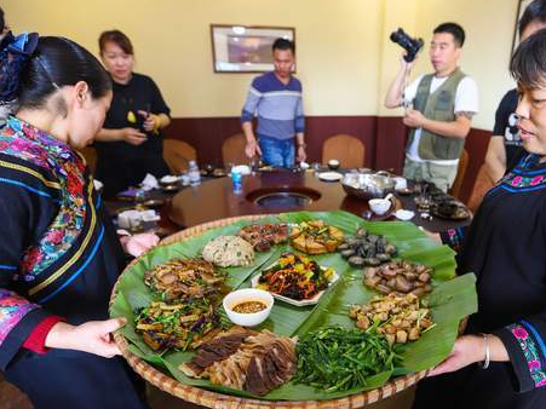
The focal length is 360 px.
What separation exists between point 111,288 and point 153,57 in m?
5.63

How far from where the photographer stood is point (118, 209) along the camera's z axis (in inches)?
125

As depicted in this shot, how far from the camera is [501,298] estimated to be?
1.22m

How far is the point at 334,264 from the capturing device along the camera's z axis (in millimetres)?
1976

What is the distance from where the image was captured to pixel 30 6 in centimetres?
582

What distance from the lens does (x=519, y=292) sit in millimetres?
1164

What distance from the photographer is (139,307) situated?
5.29 feet

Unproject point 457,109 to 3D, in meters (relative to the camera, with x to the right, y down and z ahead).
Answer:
(1.85, -0.95, 3.48)

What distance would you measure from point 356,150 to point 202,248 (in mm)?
4189

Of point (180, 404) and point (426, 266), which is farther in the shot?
point (180, 404)

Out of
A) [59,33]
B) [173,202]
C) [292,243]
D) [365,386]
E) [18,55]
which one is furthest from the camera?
[59,33]

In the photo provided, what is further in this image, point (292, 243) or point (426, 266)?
point (292, 243)

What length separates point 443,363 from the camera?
42.2 inches

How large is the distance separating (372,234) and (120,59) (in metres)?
3.32

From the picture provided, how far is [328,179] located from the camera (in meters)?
3.71

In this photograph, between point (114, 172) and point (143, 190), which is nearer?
point (143, 190)

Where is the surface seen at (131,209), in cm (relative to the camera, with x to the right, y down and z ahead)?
(-110, 5, 303)

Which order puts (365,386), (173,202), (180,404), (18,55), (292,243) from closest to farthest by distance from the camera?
(365,386)
(18,55)
(292,243)
(180,404)
(173,202)

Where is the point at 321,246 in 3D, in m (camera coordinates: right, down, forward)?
(0.29, 0.24, 2.07)

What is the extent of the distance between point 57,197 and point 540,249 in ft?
5.64

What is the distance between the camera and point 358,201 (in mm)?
3013

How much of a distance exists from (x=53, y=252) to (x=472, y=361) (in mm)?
1535

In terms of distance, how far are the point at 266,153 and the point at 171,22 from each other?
279 centimetres
